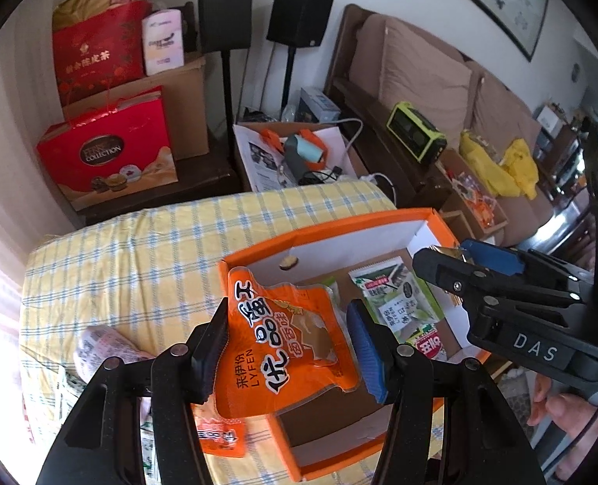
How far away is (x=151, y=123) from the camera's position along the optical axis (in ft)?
1.253

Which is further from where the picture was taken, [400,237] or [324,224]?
[400,237]

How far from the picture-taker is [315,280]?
0.257 m

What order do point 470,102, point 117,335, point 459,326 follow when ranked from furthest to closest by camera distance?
point 470,102 > point 459,326 > point 117,335

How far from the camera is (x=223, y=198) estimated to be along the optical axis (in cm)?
30.3

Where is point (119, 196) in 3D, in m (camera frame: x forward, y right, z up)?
(0.481, -0.455, 0.118)

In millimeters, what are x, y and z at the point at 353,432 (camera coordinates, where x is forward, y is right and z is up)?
(152, 47, -160)

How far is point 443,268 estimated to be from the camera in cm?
11.4

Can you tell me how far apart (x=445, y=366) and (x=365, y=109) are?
28.42 inches

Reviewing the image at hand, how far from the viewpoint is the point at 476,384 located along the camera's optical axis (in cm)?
5.1

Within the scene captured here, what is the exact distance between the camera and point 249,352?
8.2 centimetres

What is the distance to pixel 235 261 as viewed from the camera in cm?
18.1

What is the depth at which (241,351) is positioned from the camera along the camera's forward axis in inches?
3.25

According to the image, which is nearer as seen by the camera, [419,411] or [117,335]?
[419,411]

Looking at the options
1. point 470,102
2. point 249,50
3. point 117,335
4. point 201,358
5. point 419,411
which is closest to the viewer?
point 419,411

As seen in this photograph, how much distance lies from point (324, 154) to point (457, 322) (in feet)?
1.861

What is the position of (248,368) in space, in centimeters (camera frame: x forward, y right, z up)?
(8.0, -1.9, -4.7)

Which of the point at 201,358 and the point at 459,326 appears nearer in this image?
the point at 201,358

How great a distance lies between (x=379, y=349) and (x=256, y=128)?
2.222 feet

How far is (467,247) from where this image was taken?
15.9 centimetres

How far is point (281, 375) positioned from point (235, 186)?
594mm

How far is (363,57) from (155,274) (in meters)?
0.953

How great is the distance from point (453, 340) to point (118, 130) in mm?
674
